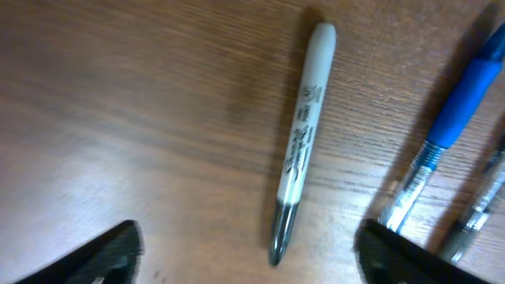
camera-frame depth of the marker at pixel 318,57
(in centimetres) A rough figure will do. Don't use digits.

Eleven centimetres.

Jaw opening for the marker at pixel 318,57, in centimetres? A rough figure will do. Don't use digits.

One centimetre.

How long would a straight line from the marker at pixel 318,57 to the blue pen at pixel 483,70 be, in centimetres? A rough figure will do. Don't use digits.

Seven centimetres.

